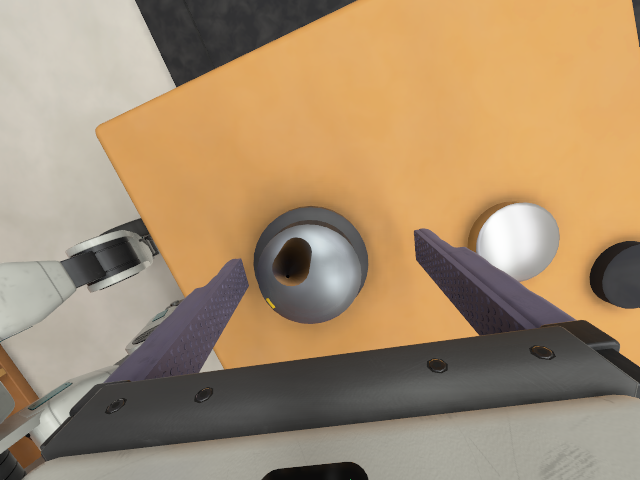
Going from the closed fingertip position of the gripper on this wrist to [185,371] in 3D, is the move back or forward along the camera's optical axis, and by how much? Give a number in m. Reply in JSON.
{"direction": "back", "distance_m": 0.087}

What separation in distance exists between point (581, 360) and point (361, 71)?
0.229m

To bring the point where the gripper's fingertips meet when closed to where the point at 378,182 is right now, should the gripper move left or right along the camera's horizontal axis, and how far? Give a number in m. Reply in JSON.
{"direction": "right", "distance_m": 0.045}

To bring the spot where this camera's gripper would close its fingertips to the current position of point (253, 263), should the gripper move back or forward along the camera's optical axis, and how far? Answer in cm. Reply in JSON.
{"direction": "forward", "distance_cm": 3.1}

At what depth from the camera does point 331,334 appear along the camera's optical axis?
269 millimetres

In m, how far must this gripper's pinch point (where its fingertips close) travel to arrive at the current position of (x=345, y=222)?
0.039

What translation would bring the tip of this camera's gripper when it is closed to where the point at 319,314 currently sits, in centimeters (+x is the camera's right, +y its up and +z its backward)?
(-0.7, -4.3, -0.3)

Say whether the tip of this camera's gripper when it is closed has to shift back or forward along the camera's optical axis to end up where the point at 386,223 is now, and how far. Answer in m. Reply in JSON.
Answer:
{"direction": "forward", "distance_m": 0.038}

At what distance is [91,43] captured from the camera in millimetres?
936

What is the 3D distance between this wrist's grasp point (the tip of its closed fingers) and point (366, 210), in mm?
64

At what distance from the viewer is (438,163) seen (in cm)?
23.5

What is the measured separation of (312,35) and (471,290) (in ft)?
0.717

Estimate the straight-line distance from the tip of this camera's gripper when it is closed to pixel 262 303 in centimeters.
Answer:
9.4

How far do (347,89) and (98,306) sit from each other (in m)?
1.365

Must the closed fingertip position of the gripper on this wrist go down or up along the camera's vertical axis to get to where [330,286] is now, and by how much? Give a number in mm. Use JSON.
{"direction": "down", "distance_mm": 20}

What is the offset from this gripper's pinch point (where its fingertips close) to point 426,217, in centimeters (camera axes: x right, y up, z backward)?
(8.8, 3.4, -3.7)

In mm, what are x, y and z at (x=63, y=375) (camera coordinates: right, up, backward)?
(-1122, -593, -1203)

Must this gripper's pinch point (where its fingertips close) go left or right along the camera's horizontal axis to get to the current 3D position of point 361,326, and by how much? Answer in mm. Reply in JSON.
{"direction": "right", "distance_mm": 34}

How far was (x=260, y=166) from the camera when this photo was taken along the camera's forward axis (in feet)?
0.777

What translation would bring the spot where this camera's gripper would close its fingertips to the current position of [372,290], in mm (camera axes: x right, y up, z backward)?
(43, -33, -51)
